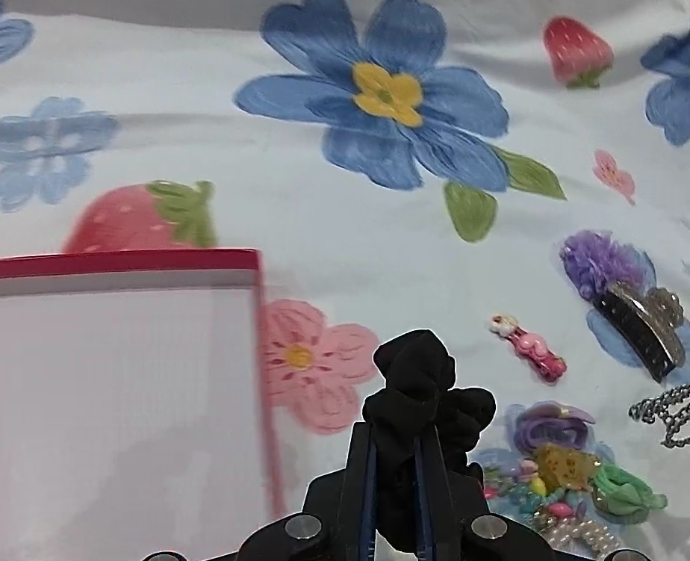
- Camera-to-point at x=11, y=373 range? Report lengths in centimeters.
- 20.4 cm
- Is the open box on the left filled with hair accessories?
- No, the visible part of the box is empty.
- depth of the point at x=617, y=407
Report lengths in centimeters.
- 27.5 cm
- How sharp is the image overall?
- Slightly soft and grainy
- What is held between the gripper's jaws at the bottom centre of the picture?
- A black fabric scrunchie
